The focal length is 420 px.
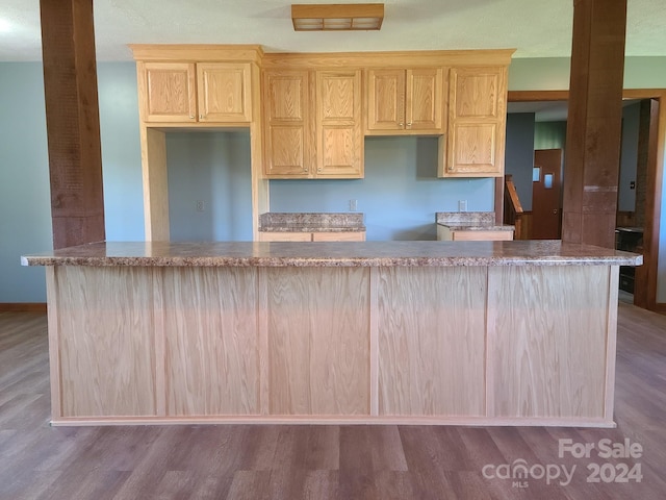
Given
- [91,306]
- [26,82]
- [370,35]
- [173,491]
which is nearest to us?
[173,491]

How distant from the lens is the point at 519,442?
197 cm

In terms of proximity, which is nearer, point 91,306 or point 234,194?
point 91,306

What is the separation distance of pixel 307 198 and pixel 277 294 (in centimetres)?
237

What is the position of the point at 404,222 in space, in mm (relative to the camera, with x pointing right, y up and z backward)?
(732, 283, -4344)

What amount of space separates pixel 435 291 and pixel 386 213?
2358 millimetres

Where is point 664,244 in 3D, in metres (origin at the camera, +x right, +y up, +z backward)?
(3.36, 0.06, -4.29)

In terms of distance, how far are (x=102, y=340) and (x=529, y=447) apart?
2087 mm

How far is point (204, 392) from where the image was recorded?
2.13 metres

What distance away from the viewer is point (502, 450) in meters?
1.90

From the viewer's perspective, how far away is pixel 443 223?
165 inches

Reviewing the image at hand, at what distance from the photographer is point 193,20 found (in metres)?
3.10

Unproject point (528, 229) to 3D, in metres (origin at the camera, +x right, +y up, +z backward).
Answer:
(3.40, 0.35, -7.37)

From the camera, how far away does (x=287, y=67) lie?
3871 mm

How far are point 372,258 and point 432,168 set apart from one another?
2.74 metres

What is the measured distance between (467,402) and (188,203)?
3.32 meters

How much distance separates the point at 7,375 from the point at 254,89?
2.80 m

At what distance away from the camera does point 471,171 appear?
3930 mm

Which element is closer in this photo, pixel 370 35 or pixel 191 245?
pixel 191 245

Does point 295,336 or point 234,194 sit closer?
point 295,336

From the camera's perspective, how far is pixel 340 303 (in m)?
2.07

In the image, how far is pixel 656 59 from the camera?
13.2ft

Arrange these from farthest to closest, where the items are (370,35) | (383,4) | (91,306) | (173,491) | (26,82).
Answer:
(26,82) → (370,35) → (383,4) → (91,306) → (173,491)
